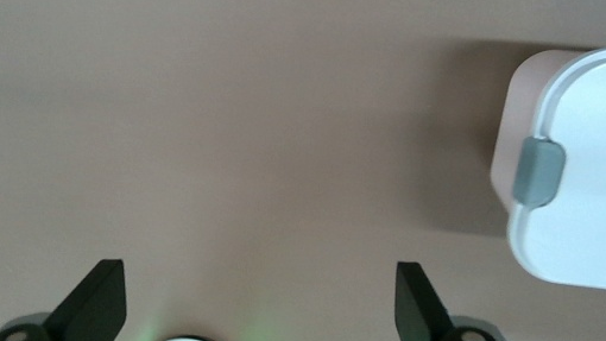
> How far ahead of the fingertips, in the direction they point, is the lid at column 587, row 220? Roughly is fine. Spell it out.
two hundred sixty-four millimetres
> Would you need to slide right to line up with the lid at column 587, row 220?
yes
